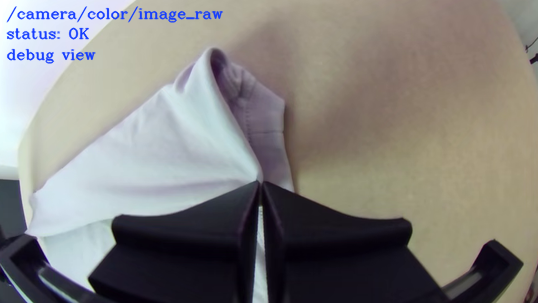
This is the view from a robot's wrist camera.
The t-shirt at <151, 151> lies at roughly one hundred thirty-nine millimetres from the camera.
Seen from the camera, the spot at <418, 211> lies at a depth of one hundred five millimetres.
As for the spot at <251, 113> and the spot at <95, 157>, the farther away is the spot at <95, 157>.
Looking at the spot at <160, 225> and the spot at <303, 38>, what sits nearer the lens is the spot at <160, 225>.
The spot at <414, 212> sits one hundred five millimetres from the camera.
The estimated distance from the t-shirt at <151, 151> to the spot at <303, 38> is one hundred thirty-two millimetres.
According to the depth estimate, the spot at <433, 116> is one hundred three millimetres from the camera.
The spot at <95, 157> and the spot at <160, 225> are one hundred eighty-seven millimetres apart.
